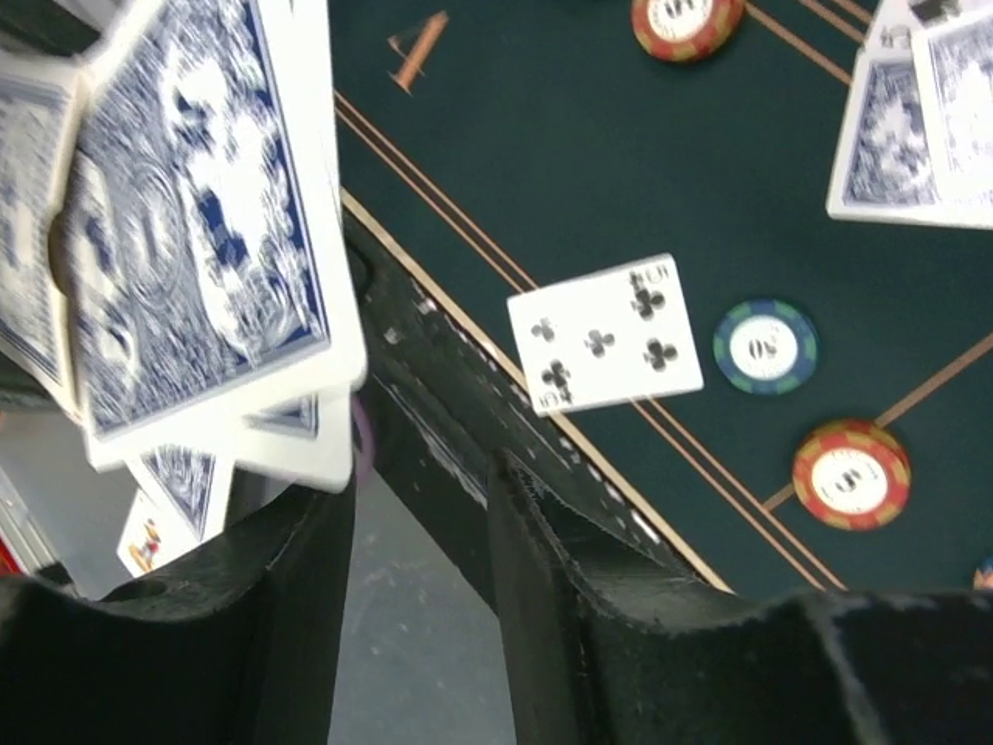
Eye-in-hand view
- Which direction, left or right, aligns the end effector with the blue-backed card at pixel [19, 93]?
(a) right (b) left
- b
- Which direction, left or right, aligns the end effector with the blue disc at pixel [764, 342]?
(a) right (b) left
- a
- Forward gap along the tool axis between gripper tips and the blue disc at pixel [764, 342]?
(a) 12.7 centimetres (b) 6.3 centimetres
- a
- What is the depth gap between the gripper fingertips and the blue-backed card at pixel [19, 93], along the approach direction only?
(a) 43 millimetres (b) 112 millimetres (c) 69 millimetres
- a
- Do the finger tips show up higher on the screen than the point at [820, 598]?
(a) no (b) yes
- b
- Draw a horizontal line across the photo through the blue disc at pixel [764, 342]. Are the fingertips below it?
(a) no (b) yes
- b
